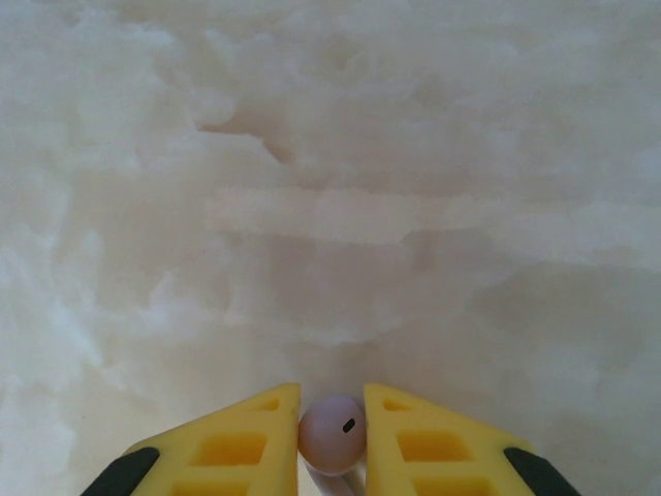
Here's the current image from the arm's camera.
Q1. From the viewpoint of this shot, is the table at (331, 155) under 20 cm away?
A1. yes

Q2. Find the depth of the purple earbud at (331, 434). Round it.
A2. 9 cm

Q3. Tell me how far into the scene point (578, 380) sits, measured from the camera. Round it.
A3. 9 cm

